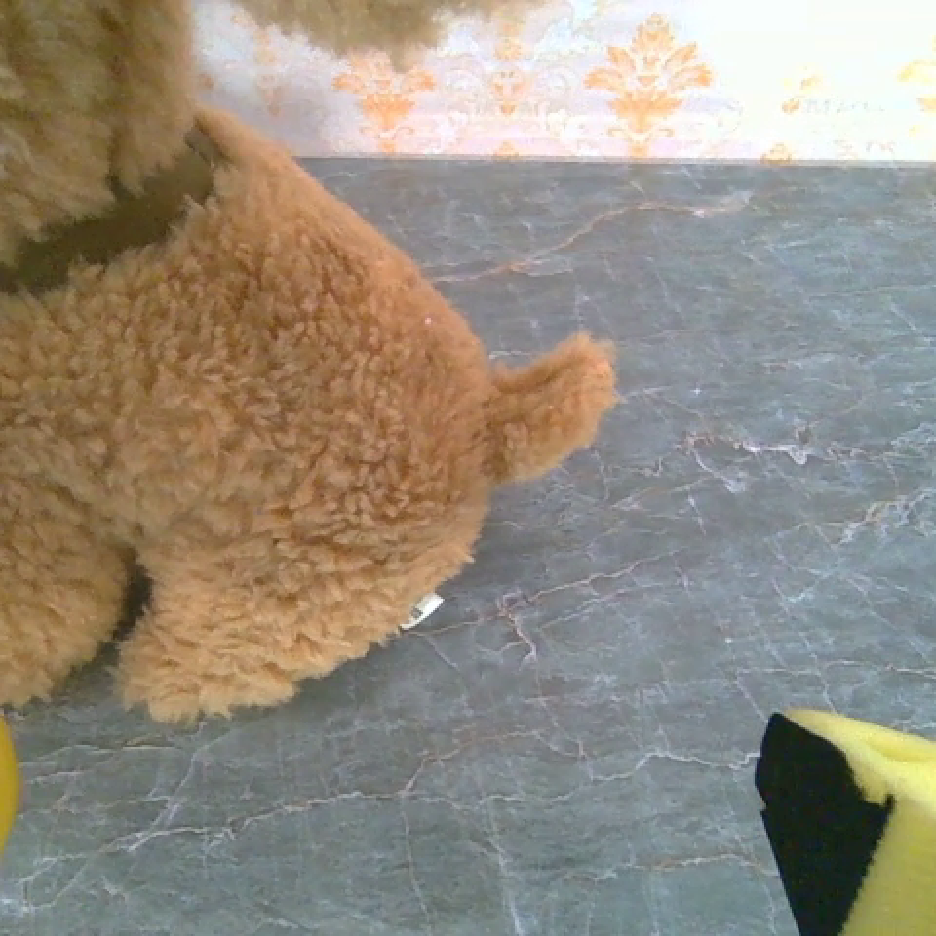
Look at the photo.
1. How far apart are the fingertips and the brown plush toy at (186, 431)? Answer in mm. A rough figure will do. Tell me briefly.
It measures 82 millimetres.
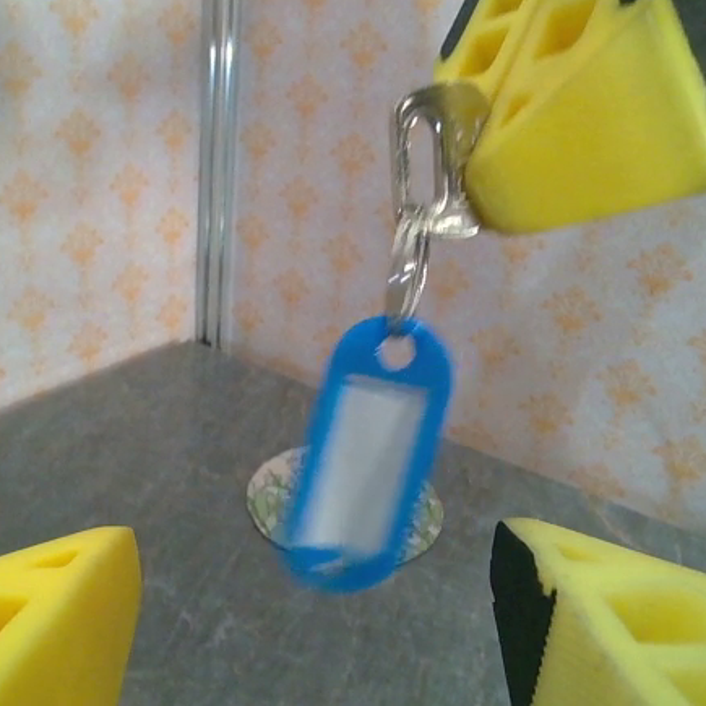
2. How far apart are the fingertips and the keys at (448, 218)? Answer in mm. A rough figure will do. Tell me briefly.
It measures 58 millimetres.
